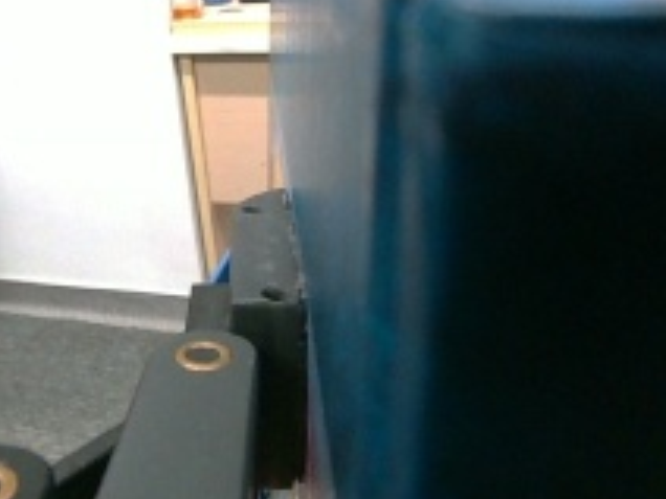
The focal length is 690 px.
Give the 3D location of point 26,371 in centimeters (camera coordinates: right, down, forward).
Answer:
(-71.2, 28.6, 153.3)

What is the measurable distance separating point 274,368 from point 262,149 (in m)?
1.386

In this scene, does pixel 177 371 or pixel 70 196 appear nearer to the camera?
pixel 177 371

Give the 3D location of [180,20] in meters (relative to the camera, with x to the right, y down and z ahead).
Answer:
(-0.311, -0.468, 1.339)

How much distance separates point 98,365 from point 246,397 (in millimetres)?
1597

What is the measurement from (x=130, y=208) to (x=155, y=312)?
0.286m

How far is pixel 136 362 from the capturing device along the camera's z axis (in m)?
1.560

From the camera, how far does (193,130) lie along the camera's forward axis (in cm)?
144.2

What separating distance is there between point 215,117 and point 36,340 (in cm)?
73.2

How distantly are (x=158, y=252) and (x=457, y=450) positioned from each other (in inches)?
63.99

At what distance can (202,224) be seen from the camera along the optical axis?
1.552 meters

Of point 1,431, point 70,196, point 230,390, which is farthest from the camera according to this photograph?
point 70,196

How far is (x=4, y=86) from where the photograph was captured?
56.80 inches

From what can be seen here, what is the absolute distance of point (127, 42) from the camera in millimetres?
1353

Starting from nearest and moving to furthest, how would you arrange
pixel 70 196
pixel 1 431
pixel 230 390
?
pixel 230 390, pixel 1 431, pixel 70 196

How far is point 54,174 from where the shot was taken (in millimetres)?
1544

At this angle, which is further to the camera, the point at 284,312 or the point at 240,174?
the point at 240,174

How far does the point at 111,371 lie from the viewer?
153.1 cm

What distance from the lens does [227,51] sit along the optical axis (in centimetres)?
133.8

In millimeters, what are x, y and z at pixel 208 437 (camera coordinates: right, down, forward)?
(-12, 18, 65)

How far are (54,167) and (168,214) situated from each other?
29.2cm

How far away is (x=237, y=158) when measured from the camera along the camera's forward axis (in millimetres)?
1475
